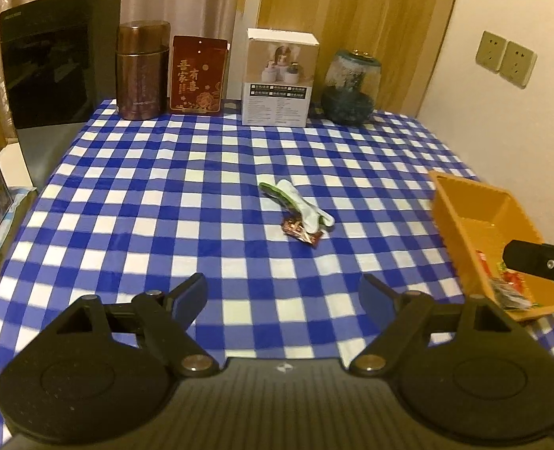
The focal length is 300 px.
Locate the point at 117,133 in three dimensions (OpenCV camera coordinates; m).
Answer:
(-0.300, -0.165, 0.474)

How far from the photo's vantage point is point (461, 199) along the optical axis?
0.43 m

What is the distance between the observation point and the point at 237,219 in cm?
37.6

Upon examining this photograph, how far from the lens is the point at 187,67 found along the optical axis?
1.598 feet

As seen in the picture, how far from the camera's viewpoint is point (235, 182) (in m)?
0.43

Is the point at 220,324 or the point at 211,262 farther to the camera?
the point at 211,262

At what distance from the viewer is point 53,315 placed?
0.741 ft

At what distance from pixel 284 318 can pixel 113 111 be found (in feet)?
1.79

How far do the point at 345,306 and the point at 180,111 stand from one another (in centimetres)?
48.7

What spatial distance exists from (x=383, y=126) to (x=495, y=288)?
1.679ft

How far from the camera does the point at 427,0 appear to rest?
0.51 meters

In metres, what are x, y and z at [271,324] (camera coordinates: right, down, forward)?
(-0.006, 0.098, 0.279)

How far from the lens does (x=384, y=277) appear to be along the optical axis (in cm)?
33.8

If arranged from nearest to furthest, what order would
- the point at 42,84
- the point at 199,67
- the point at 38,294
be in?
1. the point at 38,294
2. the point at 199,67
3. the point at 42,84

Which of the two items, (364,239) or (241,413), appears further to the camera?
(364,239)

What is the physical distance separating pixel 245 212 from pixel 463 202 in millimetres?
364

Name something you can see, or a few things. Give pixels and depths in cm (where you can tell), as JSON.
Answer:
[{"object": "white carton", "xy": [279, 78], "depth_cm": 50.5}, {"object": "orange tray", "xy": [467, 209], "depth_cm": 43.9}, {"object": "red box", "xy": [198, 74], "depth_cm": 50.1}, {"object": "brown canister", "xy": [141, 70], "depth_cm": 45.6}, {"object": "dark glass jar", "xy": [351, 88]}, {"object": "black panel", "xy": [58, 54], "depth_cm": 50.5}]

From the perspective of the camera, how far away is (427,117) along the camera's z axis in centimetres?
73.3
